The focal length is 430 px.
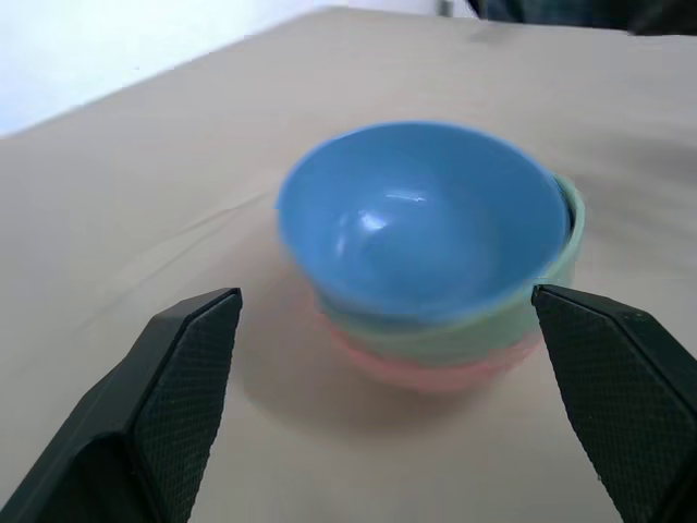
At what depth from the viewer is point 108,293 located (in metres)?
0.319

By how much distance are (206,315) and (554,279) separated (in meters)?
0.140

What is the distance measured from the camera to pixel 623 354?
7.1 centimetres

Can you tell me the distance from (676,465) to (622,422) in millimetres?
10

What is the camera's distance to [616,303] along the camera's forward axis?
81 mm

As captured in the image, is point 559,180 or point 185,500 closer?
point 185,500

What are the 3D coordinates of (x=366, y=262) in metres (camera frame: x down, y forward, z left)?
(-0.001, 0.241, -0.010)

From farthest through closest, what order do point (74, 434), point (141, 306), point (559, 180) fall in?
1. point (141, 306)
2. point (559, 180)
3. point (74, 434)

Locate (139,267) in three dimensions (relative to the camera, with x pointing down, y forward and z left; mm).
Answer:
(3, 337, 165)

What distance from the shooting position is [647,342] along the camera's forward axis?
0.069 m

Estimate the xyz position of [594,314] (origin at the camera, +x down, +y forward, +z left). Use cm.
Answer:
(0.9, 7.9, -4.5)

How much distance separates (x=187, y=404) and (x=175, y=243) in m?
0.309

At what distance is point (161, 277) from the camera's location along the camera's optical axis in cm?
32.5

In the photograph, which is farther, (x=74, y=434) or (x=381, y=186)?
(x=381, y=186)

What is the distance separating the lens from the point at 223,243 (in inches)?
13.66

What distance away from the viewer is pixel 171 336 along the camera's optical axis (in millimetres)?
72

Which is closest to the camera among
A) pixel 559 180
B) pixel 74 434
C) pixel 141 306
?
pixel 74 434

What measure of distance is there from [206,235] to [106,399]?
0.311m

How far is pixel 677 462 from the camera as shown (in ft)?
0.198

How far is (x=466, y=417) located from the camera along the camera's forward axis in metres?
0.207

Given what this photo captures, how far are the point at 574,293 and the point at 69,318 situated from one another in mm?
329

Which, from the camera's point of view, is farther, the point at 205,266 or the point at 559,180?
the point at 205,266

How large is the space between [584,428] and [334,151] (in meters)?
0.187
